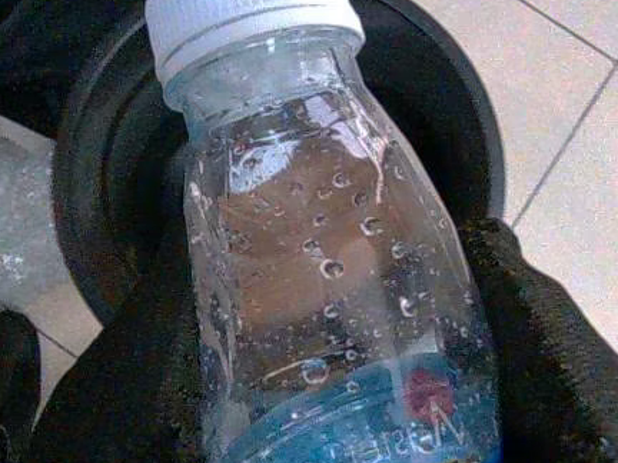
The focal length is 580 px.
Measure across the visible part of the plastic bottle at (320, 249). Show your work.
Actual span ~ 3.7 cm
Edges: (191, 268), (456, 231)
Apparent span = sqrt((456 - 191)**2 + (268 - 231)**2) = 268 px
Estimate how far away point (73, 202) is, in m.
0.322
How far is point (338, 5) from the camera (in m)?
0.081
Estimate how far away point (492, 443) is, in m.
0.066
